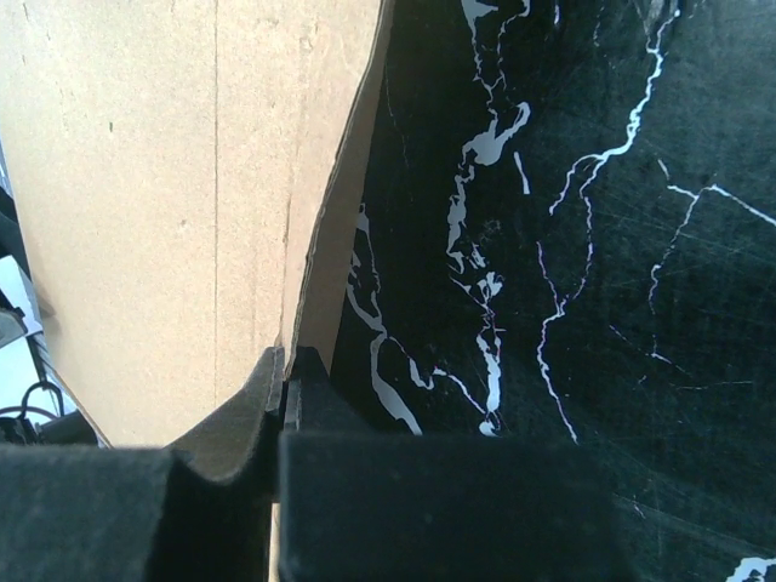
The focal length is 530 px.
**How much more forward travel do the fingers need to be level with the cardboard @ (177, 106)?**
5.5 cm

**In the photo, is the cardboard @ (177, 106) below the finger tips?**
no

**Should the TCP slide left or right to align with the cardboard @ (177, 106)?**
left

